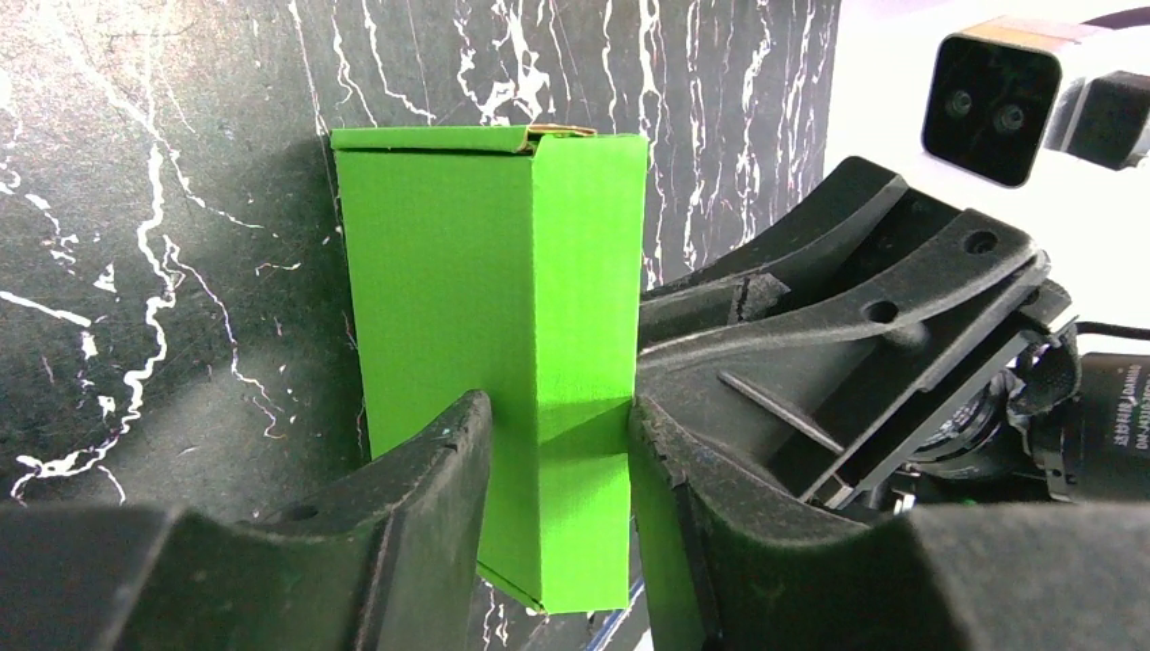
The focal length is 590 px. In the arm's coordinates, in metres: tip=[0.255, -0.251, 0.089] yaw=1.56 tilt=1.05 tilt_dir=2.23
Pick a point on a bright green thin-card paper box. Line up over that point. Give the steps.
Bright green thin-card paper box: pixel (492, 210)
Spot straight below the gripper: (554, 400)
Offset right in the image ≈ -0.014 m
Offset up in the image ≈ 0.049 m
Image right, in the arm's axes = (cos(yaw), sin(yaw)) = (cos(1.56), sin(1.56)) = (0.011, 1.000)
Image up, in the arm's axes = (-sin(yaw), cos(yaw)) = (-1.000, 0.011)
Move = offset right × image right + offset up × image up = -0.014 × (0.011, 1.000) + 0.049 × (-1.000, 0.011) = (-0.049, -0.013) m
New position = tip + move = (0.255, -0.251) + (-0.049, -0.013) = (0.206, -0.264) m
Length of the move = √((-0.049)² + (-0.013)²) = 0.051 m
Lined up before the move (within 0.02 m)? 0.051 ≥ 0.02, so no
